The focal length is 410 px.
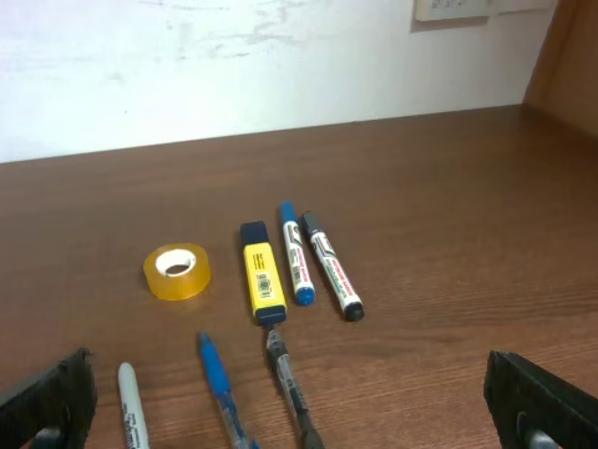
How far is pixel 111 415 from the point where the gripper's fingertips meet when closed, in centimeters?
21.5

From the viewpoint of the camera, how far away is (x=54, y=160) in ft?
1.821

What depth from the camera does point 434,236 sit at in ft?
1.294

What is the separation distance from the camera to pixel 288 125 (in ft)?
2.030

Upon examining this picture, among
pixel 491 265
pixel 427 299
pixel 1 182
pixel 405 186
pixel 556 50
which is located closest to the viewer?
pixel 427 299

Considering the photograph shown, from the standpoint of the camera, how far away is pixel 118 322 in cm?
31.6

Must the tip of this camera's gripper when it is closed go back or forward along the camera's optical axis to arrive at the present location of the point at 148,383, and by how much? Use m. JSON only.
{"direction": "forward", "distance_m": 0.176}

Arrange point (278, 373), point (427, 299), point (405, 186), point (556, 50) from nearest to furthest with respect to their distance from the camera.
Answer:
point (278, 373) → point (427, 299) → point (405, 186) → point (556, 50)

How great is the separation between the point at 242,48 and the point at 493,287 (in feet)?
1.401

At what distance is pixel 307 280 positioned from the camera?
32.7 cm

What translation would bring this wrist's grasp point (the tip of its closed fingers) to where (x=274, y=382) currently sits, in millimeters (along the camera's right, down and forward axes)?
(-15, 71, 175)

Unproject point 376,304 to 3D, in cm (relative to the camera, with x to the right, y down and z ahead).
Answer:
(6.2, 6.4, 32.4)

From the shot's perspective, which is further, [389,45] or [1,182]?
[389,45]

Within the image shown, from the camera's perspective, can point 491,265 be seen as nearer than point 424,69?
Yes

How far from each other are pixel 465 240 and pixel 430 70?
0.343 meters

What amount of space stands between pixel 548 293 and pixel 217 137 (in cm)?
46.1

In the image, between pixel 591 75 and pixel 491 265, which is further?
pixel 591 75

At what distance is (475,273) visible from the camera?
35.0cm

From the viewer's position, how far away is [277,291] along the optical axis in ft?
1.046

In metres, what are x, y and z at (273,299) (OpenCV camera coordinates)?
(-0.020, 0.058, 0.310)

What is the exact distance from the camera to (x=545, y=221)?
1.348 feet

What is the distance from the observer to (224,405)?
25.0 centimetres

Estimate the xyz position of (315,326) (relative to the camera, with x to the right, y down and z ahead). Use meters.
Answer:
(0.013, 0.077, 0.308)

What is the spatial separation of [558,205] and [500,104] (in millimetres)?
314

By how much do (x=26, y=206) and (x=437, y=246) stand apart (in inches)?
17.85

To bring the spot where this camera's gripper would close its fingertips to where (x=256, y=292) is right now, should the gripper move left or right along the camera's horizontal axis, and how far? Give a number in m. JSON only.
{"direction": "left", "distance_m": 0.032}

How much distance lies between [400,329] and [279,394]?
10.3 centimetres
